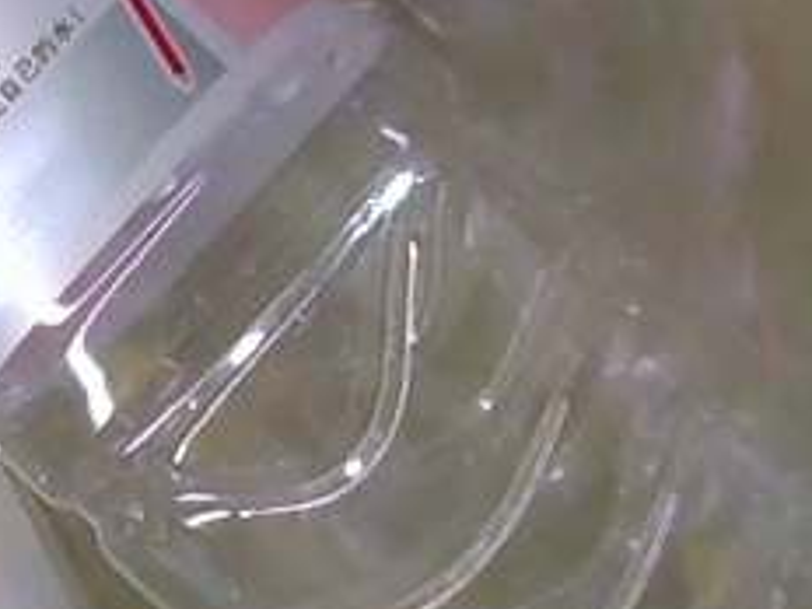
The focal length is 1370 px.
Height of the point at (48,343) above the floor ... 6.0 centimetres
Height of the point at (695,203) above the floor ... 0.0 centimetres
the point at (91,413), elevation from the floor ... 6.0 centimetres
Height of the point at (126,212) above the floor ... 6.0 centimetres
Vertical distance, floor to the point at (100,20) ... 6.0 centimetres
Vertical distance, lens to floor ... 18.1 centimetres
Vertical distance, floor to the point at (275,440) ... 6.0 centimetres
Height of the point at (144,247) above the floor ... 6.0 centimetres
